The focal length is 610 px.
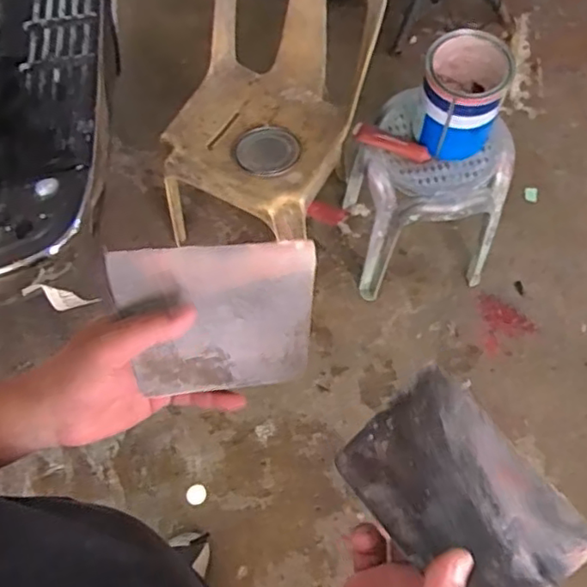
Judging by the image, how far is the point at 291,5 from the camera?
4.636ft

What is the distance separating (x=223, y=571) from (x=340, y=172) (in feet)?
3.669

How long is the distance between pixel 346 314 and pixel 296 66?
662 mm

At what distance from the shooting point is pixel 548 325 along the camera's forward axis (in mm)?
1643

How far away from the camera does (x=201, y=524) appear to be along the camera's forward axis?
1474 millimetres

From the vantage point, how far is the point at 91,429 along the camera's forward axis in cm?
41.5

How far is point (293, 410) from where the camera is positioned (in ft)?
5.125

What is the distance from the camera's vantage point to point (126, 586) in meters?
0.387

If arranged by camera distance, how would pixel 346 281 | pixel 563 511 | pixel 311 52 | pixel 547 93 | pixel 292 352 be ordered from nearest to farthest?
1. pixel 563 511
2. pixel 292 352
3. pixel 311 52
4. pixel 346 281
5. pixel 547 93

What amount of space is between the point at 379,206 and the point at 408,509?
106.1 centimetres

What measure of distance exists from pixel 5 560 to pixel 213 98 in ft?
4.238

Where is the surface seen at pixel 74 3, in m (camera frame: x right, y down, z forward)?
(-0.360, -0.477, 1.005)

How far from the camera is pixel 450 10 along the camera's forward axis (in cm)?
203.3

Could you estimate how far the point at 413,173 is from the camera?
1317mm

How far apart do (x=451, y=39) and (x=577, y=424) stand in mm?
975

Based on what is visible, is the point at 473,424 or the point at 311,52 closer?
the point at 473,424

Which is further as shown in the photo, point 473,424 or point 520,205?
point 520,205

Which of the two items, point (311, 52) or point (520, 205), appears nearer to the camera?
point (311, 52)

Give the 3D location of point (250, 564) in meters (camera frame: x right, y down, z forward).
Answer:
(-0.099, 0.626, 1.429)

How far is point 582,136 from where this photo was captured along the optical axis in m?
1.827

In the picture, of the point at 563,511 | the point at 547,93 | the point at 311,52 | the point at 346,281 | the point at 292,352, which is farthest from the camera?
the point at 547,93

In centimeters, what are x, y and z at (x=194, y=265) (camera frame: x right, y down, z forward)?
(-6.7, -1.9, 41.8)

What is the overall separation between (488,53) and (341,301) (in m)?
0.732
